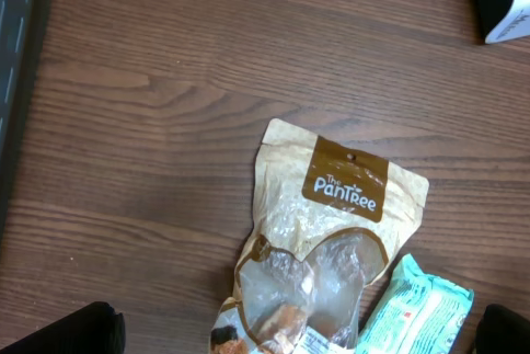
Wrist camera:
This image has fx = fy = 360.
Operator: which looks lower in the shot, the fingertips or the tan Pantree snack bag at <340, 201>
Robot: In the shot, the fingertips appear lower than the tan Pantree snack bag at <340, 201>.
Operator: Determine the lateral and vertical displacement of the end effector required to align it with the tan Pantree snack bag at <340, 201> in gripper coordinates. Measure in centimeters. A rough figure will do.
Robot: The in-plane displacement from the gripper axis to the tan Pantree snack bag at <340, 201> amounts to 4 centimeters to the right and 6 centimeters down.
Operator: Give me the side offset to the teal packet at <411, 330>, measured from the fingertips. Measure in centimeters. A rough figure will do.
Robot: The off-center distance of the teal packet at <411, 330> from the gripper centerline is 10 centimeters to the right.
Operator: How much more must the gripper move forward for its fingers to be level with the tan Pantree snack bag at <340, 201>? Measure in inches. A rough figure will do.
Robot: To be level with the tan Pantree snack bag at <340, 201>, the gripper must still advance 7 inches.
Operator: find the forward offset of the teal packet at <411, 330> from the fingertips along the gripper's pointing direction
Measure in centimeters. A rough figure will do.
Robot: The fingertips would draw even with the teal packet at <411, 330> after a forward move of 15 centimeters.
